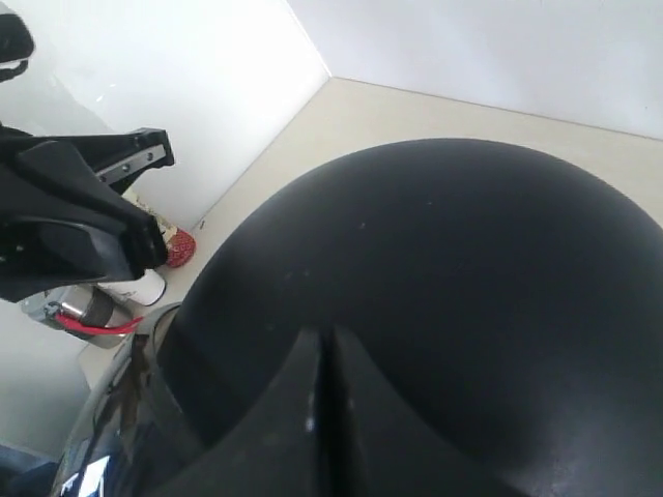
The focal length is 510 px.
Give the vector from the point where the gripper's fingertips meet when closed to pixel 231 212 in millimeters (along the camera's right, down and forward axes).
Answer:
(-177, -54, 793)

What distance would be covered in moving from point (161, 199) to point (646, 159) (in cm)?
70.0

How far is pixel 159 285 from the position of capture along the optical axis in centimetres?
83.7

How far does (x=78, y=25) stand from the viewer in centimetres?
69.6

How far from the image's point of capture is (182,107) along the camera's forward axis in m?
0.828

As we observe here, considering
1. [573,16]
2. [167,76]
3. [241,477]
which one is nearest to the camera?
[241,477]

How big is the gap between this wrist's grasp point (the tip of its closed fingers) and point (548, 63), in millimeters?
586

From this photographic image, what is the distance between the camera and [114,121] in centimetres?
76.6

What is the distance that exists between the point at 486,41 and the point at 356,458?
0.652 metres

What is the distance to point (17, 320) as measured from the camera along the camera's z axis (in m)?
0.770

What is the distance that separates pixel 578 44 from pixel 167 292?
0.690 meters

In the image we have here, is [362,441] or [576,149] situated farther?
[576,149]

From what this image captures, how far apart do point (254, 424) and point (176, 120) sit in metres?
0.813

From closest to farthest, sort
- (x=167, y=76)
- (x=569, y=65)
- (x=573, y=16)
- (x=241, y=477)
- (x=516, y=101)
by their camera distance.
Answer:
1. (x=241, y=477)
2. (x=573, y=16)
3. (x=569, y=65)
4. (x=516, y=101)
5. (x=167, y=76)

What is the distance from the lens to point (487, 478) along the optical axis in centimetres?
6.3

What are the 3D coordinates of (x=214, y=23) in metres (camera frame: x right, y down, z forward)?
(-0.183, -0.320, 0.816)

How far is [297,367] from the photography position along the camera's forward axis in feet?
0.314

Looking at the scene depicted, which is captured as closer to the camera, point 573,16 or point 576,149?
point 573,16

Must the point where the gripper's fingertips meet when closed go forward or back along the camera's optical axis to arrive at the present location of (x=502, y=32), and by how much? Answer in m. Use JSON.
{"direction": "forward", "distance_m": 0.486}

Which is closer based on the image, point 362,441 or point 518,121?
point 362,441

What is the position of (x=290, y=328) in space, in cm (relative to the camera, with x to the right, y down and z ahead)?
(-1.0, 2.7, 13.3)

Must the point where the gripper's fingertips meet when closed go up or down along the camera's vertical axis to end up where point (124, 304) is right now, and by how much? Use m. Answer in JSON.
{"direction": "down", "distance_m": 0.096}

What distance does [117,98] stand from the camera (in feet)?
2.490

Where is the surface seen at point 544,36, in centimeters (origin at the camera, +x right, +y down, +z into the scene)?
(23.7, -20.8, 57.1)

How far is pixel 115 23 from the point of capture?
0.724m

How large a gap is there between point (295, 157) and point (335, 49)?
202 mm

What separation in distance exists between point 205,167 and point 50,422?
481 mm
